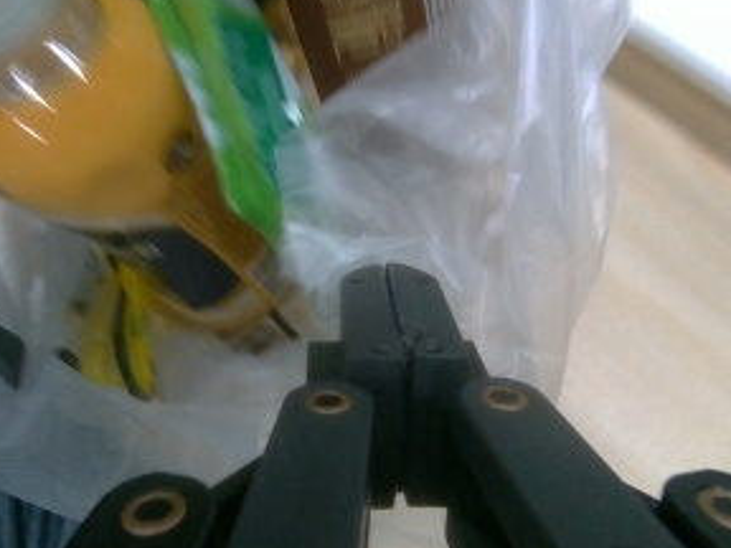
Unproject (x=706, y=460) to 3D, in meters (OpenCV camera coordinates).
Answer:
(0.120, 0.066, 0.200)

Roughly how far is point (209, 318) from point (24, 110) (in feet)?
0.311

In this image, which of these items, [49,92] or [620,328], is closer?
[49,92]

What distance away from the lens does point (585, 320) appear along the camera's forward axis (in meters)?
0.220

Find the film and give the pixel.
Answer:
[458,183]

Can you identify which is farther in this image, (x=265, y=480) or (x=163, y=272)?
(x=163, y=272)

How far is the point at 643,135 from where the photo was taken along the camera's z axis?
241 millimetres

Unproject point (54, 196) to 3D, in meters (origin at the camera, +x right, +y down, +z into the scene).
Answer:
(-0.069, -0.017, 0.118)

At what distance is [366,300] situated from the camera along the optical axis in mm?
100

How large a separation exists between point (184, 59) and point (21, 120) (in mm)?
36

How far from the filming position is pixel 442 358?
0.265ft

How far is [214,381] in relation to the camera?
226mm

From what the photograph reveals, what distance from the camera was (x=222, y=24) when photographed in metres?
0.125

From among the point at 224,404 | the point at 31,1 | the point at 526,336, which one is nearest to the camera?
the point at 31,1

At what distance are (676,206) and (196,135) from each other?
194mm

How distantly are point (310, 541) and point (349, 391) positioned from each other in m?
0.025

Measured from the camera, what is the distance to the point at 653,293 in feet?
0.723

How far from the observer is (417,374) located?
0.080 metres
